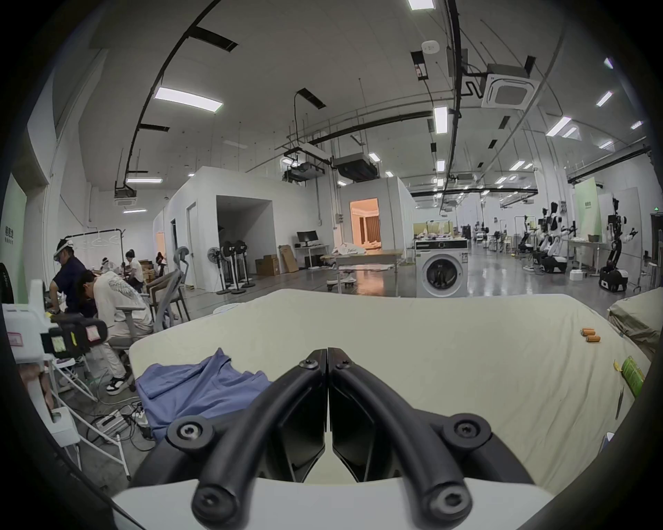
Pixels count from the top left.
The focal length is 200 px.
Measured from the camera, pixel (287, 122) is 5.707 m away.
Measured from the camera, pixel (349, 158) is 5.654 m away.
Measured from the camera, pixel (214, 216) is 4.188 m away.
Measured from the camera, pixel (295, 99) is 4.498 m away.
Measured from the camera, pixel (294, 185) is 6.618 m away.
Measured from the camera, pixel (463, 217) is 7.382 m away.
